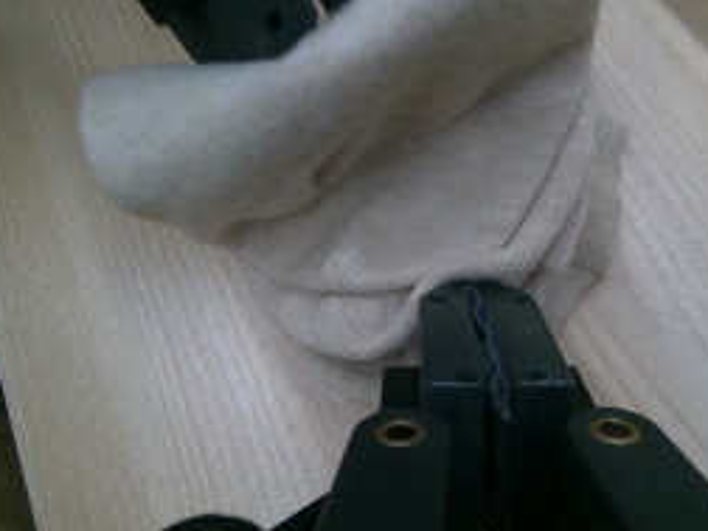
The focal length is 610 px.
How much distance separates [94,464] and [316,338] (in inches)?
2.24

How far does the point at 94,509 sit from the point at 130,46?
0.11 metres

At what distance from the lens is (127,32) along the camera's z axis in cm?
16.9

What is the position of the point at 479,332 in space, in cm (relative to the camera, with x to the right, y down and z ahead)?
(1.7, 0.9, 7.9)

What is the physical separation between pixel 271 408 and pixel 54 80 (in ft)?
0.35

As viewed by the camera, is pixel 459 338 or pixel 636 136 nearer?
pixel 459 338

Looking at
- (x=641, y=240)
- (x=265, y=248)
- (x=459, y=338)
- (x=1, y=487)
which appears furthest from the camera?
(x=1, y=487)

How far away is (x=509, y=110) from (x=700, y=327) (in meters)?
0.06

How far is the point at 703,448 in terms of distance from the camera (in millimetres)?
99

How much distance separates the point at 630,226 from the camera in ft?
0.39

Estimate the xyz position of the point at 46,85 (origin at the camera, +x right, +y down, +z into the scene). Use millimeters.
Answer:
(-78, -46, 167)

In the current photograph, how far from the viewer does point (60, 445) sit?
12.7 cm

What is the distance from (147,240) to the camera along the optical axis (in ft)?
0.46

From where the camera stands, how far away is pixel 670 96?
0.416ft

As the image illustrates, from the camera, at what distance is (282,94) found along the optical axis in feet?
0.27

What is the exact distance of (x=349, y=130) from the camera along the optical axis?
0.09 m

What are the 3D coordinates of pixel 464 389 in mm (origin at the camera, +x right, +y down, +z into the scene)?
(12, 14, 66)

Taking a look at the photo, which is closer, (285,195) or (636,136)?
(285,195)

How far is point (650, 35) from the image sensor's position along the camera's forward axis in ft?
0.44

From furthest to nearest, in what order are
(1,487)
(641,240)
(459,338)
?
(1,487), (641,240), (459,338)

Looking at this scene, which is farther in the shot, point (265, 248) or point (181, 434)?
point (181, 434)

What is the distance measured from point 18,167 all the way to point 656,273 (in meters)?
0.15

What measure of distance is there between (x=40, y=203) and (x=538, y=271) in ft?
0.39
